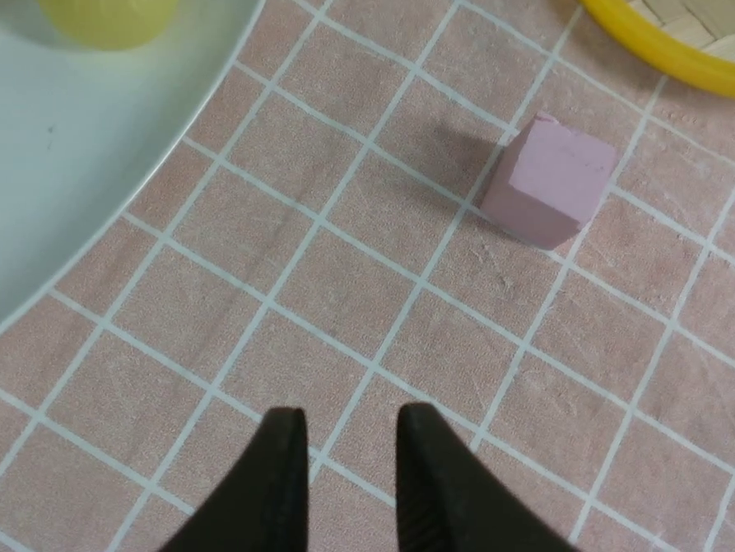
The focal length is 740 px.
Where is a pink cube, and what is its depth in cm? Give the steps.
Pixel: (556, 166)
Edges: (522, 239), (575, 130)
Size in the image = sqrt((575 - 522)**2 + (239 - 130)**2) = 121 px
True size ~ 4.8 cm
Distance = focal length * true size / size in the image = 740 * 4.8 / 121 = 29.4 cm
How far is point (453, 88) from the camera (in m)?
0.330
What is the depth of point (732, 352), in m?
0.312
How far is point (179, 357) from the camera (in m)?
0.290
